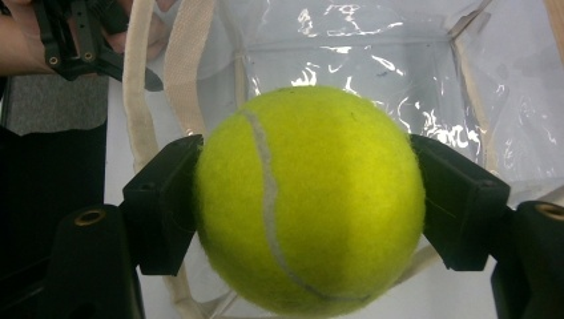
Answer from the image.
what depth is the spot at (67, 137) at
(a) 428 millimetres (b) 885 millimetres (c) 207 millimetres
a
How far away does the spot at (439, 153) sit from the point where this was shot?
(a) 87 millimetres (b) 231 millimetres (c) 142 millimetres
a
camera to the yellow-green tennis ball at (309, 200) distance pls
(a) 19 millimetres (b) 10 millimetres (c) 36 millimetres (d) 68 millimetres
d
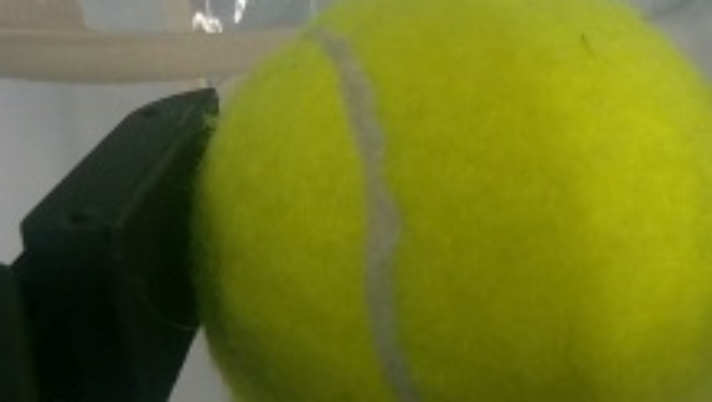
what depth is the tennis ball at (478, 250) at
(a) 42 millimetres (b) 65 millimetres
b
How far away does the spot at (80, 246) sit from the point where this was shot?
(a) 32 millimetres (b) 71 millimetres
b
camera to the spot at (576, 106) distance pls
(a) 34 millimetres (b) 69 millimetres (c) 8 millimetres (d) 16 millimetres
b
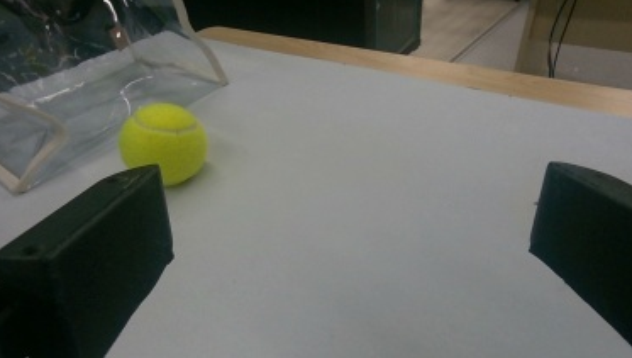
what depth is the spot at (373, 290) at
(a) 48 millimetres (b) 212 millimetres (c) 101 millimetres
b
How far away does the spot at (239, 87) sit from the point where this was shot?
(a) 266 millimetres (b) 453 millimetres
b
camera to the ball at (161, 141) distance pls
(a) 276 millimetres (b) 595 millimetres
a
